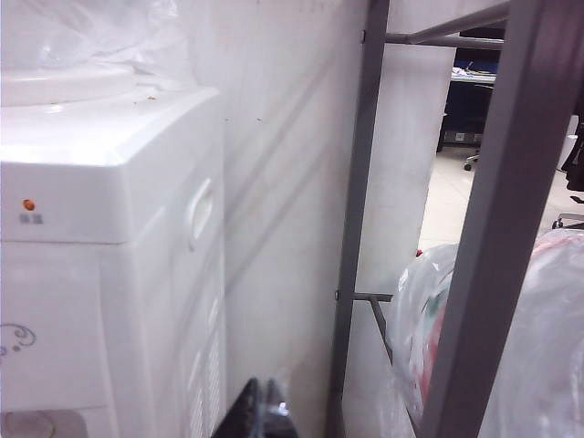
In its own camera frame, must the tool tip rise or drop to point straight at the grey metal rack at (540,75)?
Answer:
Camera frame says up.
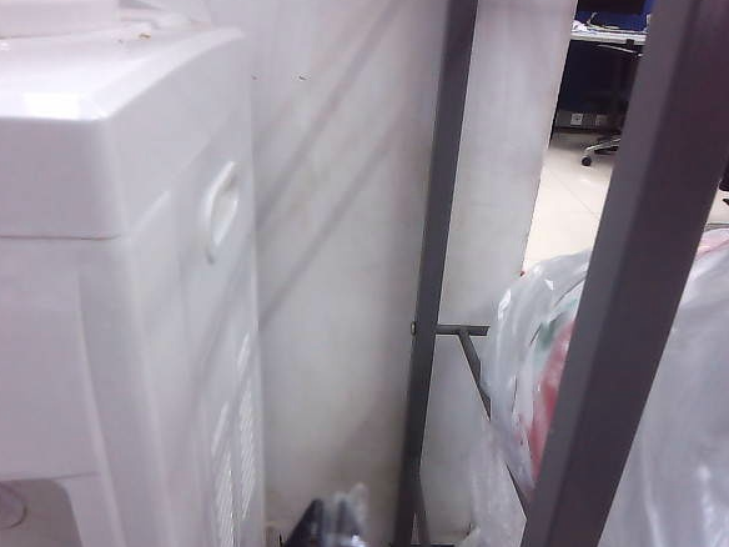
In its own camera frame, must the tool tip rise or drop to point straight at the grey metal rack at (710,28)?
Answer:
Camera frame says up.
